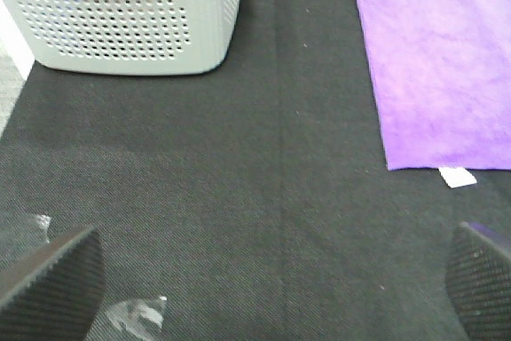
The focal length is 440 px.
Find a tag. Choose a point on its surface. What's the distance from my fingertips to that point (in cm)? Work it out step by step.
Where the fingertips would meet: at (275, 256), depth ≈ 12.1 cm
Tag: at (458, 178), depth ≈ 35.1 cm
Ahead = object depth - fingertip depth = 35.1 - 12.1 = 23.0 cm
Right of the fingertips ≈ 14.5 cm
Down from the fingertips ≈ -0.2 cm
Total distance = √(ahead² + right² + down²) = √(23.0² + 14.5² + (-0.2)²) = 27.2 cm
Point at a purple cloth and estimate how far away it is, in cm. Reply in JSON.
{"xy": [466, 60], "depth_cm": 43.4}
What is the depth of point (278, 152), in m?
0.361
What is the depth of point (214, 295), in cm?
28.7
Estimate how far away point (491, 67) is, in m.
0.428
